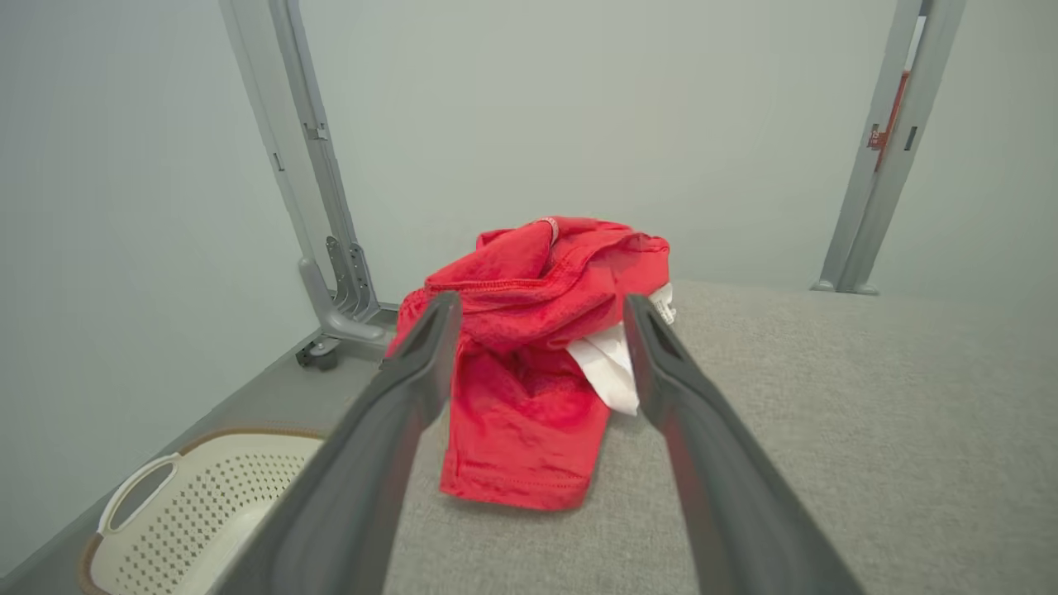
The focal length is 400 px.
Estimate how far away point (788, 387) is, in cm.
29.6
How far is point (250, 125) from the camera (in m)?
0.733
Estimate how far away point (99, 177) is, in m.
0.532
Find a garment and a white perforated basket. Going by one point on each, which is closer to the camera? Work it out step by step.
Garment: at (545, 279), depth ≈ 27.9 cm
White perforated basket: at (207, 521), depth ≈ 52.3 cm
Compare the depths: 27.9 < 52.3
Closer: garment
